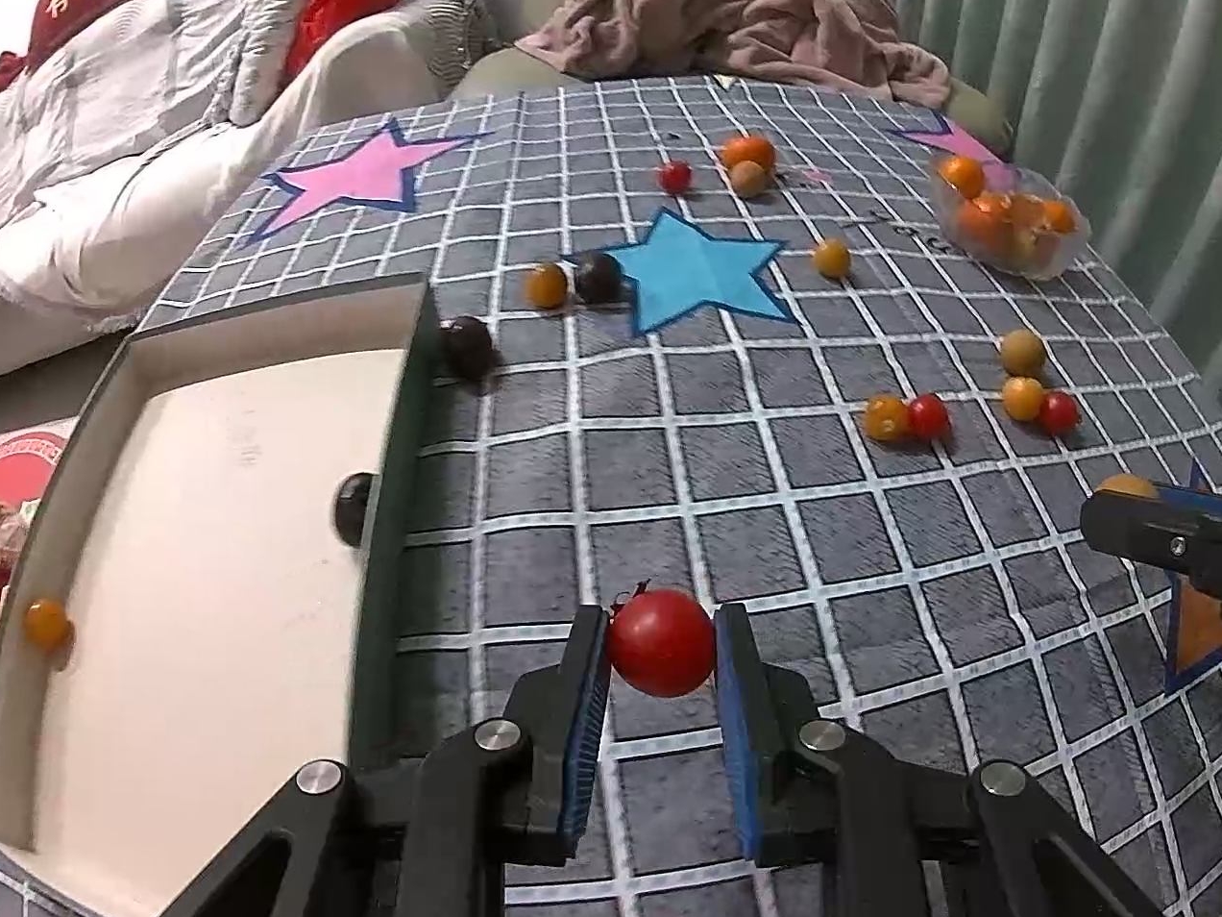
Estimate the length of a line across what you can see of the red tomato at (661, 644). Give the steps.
Physical span ≈ 2.2 cm
Endpoints: (661, 589), (661, 697)
Span in the image = 697 − 589 = 108 px
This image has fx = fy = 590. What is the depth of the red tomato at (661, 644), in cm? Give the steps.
Distance = focal length × physical span ÷ span in the image = 590 × 2.2 ÷ 108 = 12.0 cm
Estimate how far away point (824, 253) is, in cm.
31.2
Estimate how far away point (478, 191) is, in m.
0.380
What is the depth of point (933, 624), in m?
0.192
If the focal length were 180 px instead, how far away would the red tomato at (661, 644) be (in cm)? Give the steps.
Distance = focal length × physical span ÷ span in the image = 180 × 2.2 ÷ 108 = 3.7 cm
